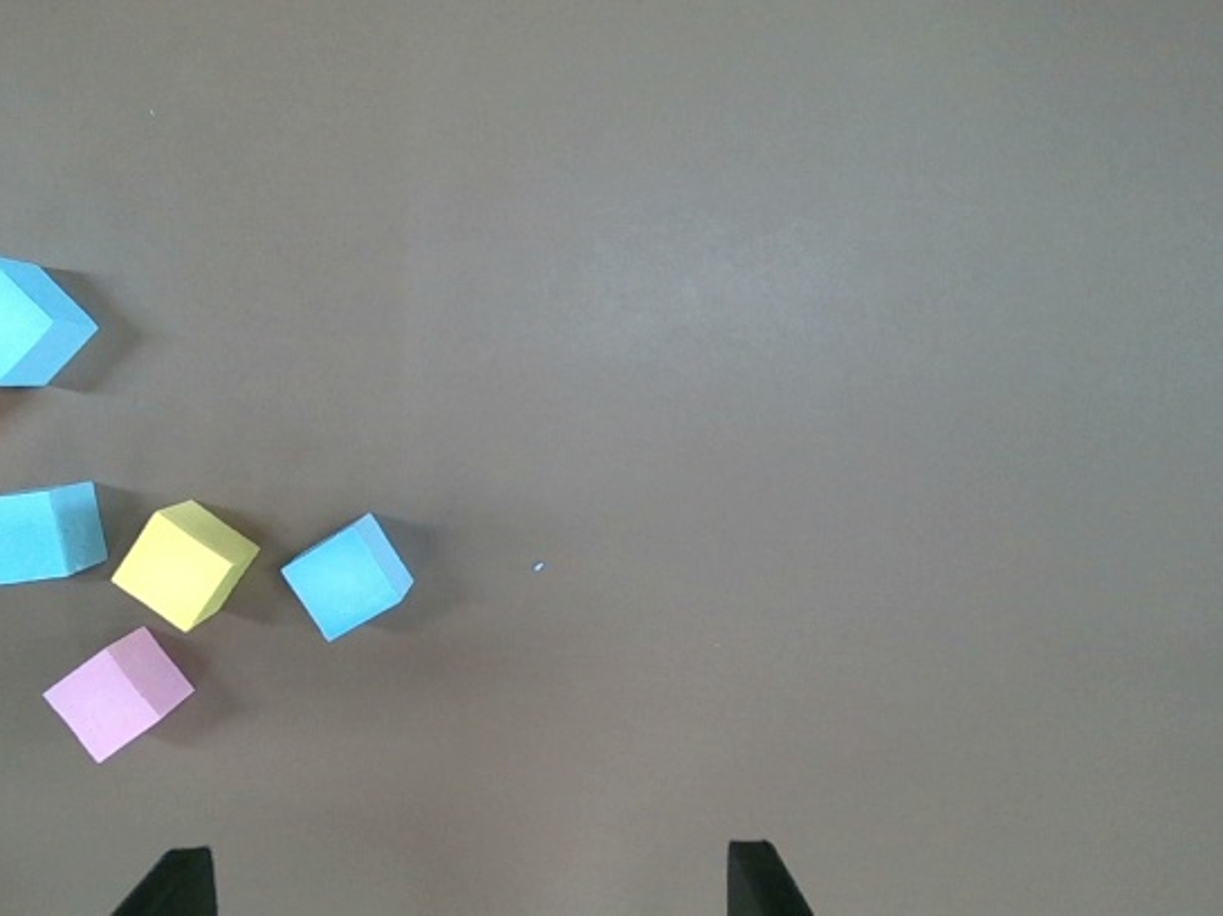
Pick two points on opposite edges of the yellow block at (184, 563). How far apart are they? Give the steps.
Physical size: about 7.6 cm
Opposite edges: (153, 608), (217, 518)
Size in the image = sqrt((217 - 153)^2 + (608 - 518)^2) = 110 px
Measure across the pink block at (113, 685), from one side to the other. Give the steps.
Physical size: about 6.2 cm
Opposite edges: (92, 656), (145, 728)
Size in the image = sqrt((145 - 92)^2 + (728 - 656)^2) = 89 px
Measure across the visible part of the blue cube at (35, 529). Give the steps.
Physical size: about 6.0 cm
Opposite edges: (29, 490), (43, 578)
Size in the image = sqrt((43 - 29)^2 + (578 - 490)^2) = 89 px
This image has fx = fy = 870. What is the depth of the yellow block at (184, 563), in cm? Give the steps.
Depth = focal length * physical size / size in the image = 870 * 7.6 / 110 = 60.1 cm
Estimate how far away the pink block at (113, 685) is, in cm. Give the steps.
Depth = focal length * physical size / size in the image = 870 * 6.2 / 89 = 60.6 cm
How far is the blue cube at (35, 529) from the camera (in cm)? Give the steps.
Depth = focal length * physical size / size in the image = 870 * 6.0 / 89 = 58.7 cm
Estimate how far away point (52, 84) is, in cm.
58.8
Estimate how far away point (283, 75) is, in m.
0.58
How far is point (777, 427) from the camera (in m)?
0.62
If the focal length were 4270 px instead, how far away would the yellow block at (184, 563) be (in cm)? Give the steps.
Depth = focal length * physical size / size in the image = 4270 * 7.6 / 110 = 295.0 cm
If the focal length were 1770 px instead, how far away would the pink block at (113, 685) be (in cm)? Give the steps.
Depth = focal length * physical size / size in the image = 1770 * 6.2 / 89 = 123.3 cm
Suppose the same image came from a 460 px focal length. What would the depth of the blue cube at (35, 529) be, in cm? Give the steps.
Depth = focal length * physical size / size in the image = 460 * 6.0 / 89 = 31.0 cm
